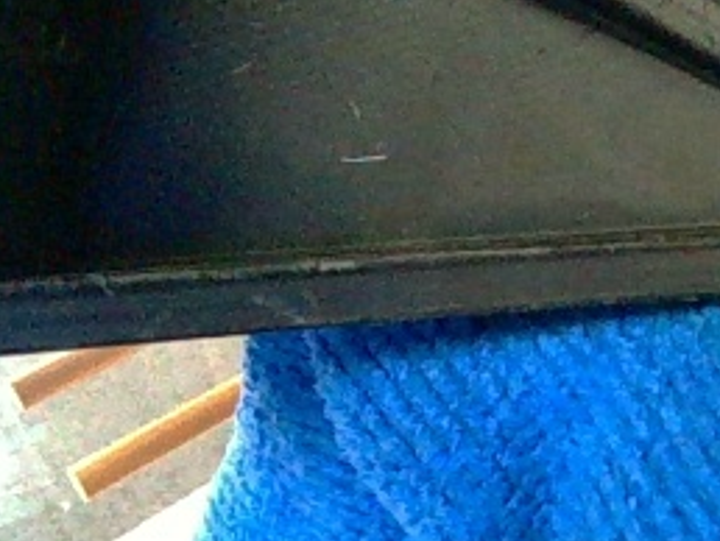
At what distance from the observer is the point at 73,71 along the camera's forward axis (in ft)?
0.31

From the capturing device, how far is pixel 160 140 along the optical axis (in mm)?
92

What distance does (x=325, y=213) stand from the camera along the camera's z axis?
0.09 meters

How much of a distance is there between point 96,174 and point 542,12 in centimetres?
3.9

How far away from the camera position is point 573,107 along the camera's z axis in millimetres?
78

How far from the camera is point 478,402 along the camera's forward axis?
0.253ft

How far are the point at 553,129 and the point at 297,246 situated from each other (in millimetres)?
22

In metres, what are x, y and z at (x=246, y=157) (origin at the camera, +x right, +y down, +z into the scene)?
(-0.008, -0.009, 0.089)

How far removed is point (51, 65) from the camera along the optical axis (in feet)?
0.30

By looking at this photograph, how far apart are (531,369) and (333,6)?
3.1 centimetres

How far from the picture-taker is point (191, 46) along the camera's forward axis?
0.09 meters

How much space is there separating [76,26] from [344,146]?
0.080 feet

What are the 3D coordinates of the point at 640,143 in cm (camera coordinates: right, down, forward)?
(2.0, -0.9, 7.6)

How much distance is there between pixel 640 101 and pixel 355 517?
44 millimetres

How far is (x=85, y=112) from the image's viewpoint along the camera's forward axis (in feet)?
0.31

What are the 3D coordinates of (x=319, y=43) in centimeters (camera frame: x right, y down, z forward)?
(-0.3, -1.7, 8.6)

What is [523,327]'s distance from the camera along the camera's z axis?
0.08m
